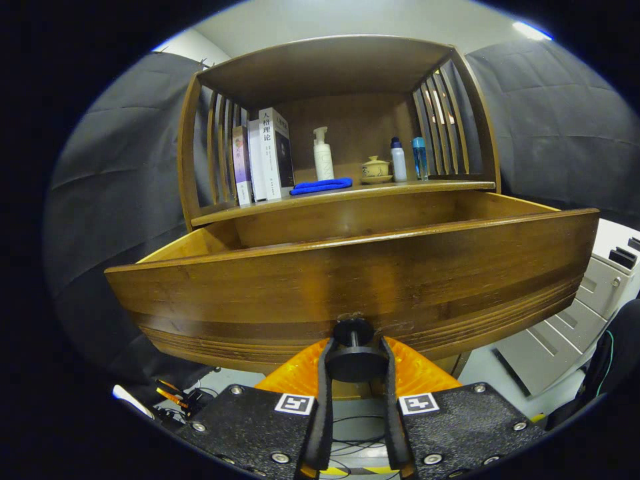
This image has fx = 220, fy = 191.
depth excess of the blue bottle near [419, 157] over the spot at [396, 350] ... 15.3 inches.
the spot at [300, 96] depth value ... 21.1 inches.
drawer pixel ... [351, 287]
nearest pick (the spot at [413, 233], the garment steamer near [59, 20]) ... Not found.
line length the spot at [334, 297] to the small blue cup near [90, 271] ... Small blue cup not visible.
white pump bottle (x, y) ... [322, 154]
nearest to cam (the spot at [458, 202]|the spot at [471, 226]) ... The spot at [471, 226].
